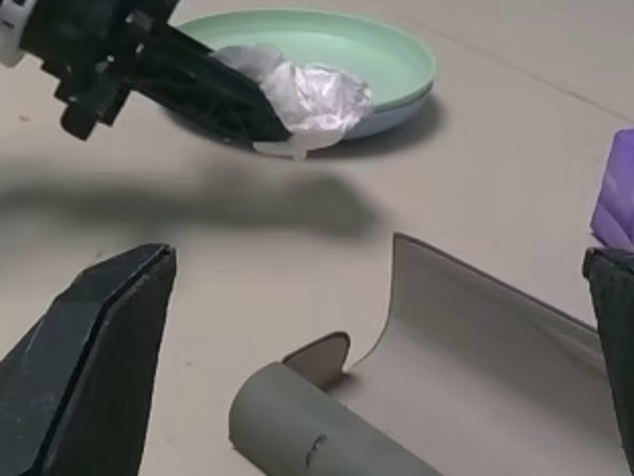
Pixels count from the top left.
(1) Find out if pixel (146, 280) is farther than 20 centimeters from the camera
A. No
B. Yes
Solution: A. No
